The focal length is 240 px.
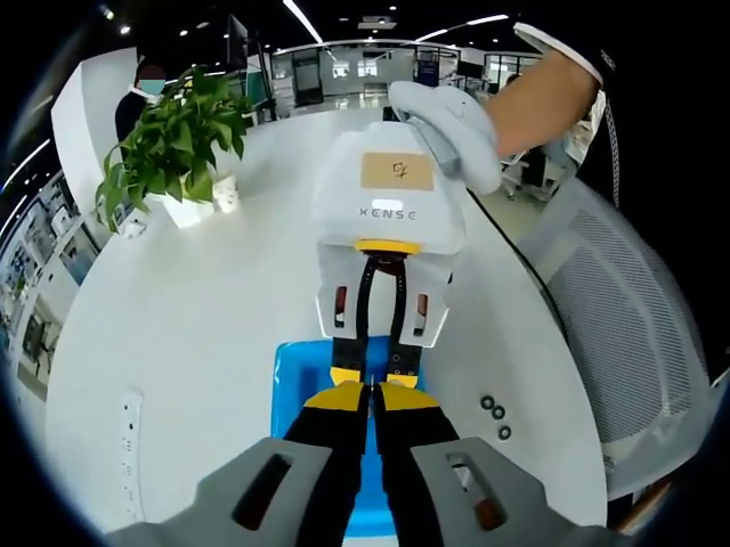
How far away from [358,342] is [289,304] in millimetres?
167

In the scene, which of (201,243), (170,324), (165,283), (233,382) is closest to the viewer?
(233,382)

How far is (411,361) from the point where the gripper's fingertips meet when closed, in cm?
4.1

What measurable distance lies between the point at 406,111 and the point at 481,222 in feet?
1.174

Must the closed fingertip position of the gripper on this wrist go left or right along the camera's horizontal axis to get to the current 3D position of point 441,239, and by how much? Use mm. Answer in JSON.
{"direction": "right", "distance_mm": 23}

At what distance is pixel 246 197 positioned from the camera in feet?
1.632

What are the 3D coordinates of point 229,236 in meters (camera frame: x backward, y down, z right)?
(-0.396, -0.072, -0.261)

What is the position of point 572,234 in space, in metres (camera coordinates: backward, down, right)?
(-0.262, -0.061, 0.305)

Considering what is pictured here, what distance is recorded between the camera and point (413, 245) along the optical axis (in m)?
0.089

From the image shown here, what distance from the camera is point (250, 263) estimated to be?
13.48 inches

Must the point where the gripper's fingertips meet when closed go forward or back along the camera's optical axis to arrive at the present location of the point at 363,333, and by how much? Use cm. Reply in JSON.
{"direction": "forward", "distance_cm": 3.7}

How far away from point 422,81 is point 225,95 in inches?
219.73

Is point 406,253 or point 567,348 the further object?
point 567,348

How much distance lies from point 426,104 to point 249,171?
0.713 meters

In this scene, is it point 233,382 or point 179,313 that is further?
point 179,313

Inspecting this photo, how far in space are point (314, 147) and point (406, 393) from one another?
807mm

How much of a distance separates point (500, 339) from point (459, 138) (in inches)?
9.45

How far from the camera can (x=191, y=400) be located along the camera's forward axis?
0.195 m

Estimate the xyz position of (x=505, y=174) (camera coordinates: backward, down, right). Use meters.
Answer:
(-2.029, -1.025, 1.408)

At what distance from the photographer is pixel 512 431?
170 mm

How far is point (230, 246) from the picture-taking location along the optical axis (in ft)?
1.232

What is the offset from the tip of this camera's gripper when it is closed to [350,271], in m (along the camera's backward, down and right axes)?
(-0.033, -0.060, -0.015)

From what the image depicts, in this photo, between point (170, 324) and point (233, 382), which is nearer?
point (233, 382)

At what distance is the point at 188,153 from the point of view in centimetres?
30.4

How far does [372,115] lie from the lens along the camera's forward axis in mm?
1084

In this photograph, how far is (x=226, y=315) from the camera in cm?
27.9

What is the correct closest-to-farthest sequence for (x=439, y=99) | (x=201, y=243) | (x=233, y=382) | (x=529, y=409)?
(x=439, y=99)
(x=529, y=409)
(x=233, y=382)
(x=201, y=243)
